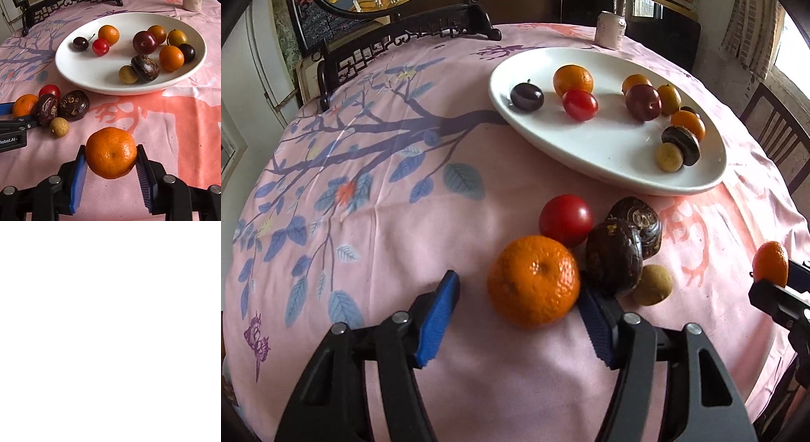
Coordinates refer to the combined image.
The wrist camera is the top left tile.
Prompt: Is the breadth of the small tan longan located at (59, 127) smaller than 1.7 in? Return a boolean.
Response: True

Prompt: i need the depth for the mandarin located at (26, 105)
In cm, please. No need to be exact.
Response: 20 cm.

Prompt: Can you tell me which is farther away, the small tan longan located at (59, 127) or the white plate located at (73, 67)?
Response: The white plate.

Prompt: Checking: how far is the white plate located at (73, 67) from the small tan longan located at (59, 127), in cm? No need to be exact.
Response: 12 cm.

